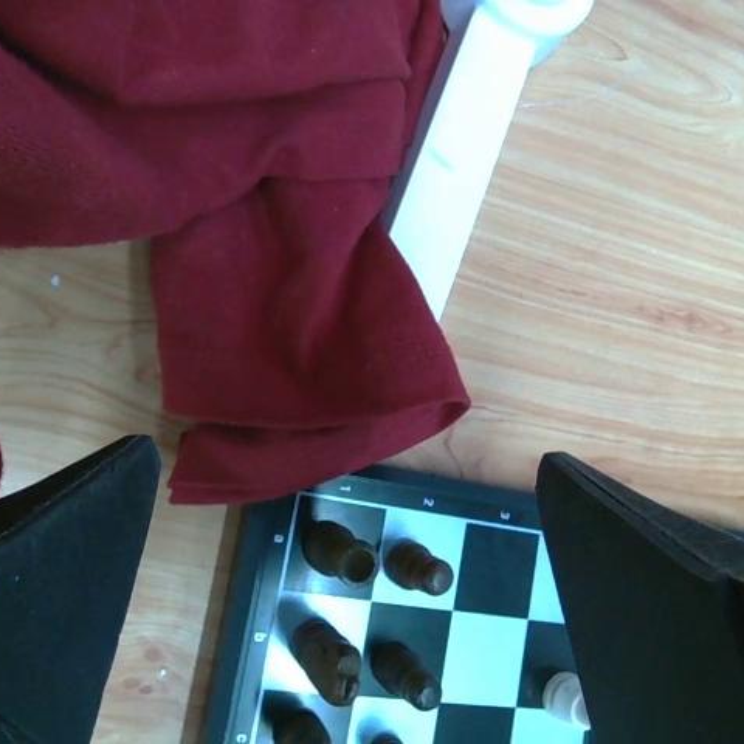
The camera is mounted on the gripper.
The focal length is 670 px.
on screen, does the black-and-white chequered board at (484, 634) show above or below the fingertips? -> below
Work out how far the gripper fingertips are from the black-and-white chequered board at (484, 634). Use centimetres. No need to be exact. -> around 13 cm
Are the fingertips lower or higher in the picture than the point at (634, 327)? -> lower
